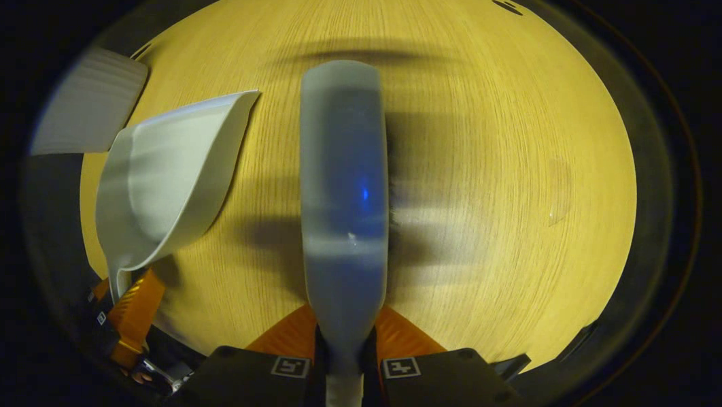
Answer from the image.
the desktop at pixel column 504, row 164 distance from viewpoint (metres): 0.112
depth reading for the spot at column 219, row 222 (metres): 0.139
the spot at column 520, row 200 depth from viewpoint (metres): 0.112
camera depth of the spot at column 432, row 72 (metres): 0.114
greater camera distance (the spot at column 427, row 197, the spot at column 337, row 246): spot at column 427, row 197
viewer distance to the spot at column 215, row 240 (metres): 0.141
range to the spot at column 246, row 340 (metres): 0.149
